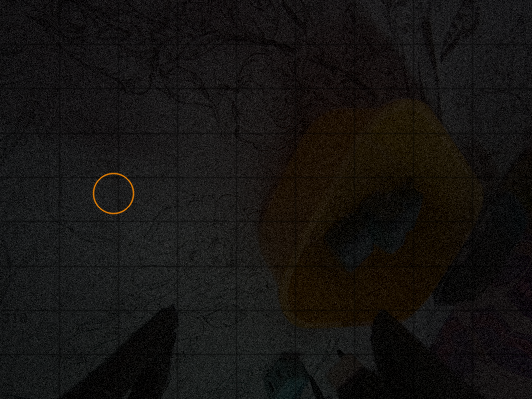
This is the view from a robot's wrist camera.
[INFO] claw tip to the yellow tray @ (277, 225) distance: 0.072 m
